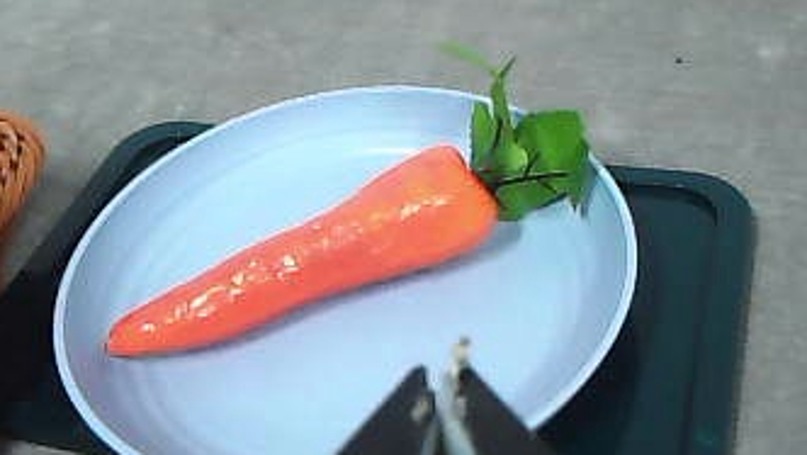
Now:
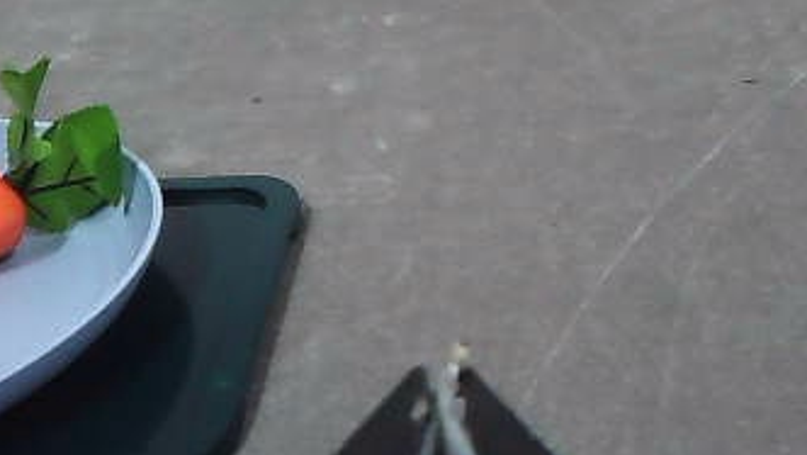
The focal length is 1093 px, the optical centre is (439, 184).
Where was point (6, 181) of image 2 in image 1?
[477, 177]
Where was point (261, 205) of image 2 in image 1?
[711, 213]
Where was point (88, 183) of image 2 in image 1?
[547, 180]
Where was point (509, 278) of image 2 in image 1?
out of view
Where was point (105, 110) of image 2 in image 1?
[574, 115]
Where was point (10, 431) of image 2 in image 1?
hidden
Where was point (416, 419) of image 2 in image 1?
on the gripper
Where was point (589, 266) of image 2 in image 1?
out of view
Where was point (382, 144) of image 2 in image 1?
out of view
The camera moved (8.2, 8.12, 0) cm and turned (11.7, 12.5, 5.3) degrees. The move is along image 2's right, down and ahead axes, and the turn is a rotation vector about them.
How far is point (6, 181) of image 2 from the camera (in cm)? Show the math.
Same point in image 1: (477, 177)
Lens distortion: small
With the camera's turn undone = (477, 177) rotated by (-11.7, -12.5, -5.3) degrees = (244, 413)
Disparity in x = 244 - 6 = 238 px
Pixels from centre = 244 - 439 = -195 px
Depth = (focal length × move right - pixels from centre × move ahead) / disparity = (1093 × 8.2 - (-195) × 0) / 238 = (8962.6 - 0) / 238 = 8962.6 / 238 = 37.7 cm
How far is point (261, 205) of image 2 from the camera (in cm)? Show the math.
Same point in image 1: (711, 213)
Lens distortion: small
With the camera's turn undone = (711, 213) rotated by (-11.7, -12.5, -5.3) degrees = (482, 423)
Disparity in x = 482 - 261 = 221 px
Pixels from centre = 482 - 439 = 43 px
Depth = (focal length × move right - pixels from centre × move ahead) / disparity = (1093 × 8.2 - 43 × 0) / 221 = (8962.6 - 0) / 221 = 8962.6 / 221 = 40.6 cm
